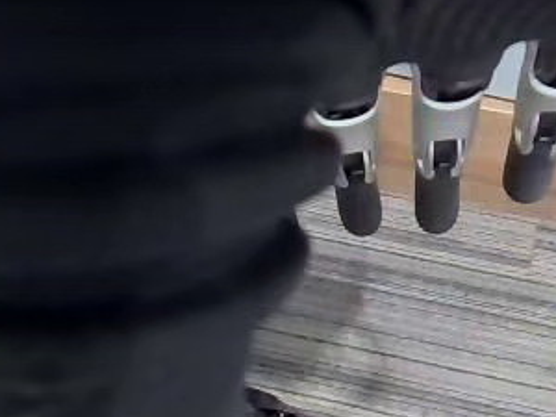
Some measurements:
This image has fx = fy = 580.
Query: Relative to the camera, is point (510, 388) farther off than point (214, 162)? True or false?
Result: true
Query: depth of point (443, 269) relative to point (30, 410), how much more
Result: My estimate is 528 mm.
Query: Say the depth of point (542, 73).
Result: It's about 119 mm away.
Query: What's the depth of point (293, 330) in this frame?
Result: About 591 mm from the camera.
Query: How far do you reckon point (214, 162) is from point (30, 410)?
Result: About 34 mm.
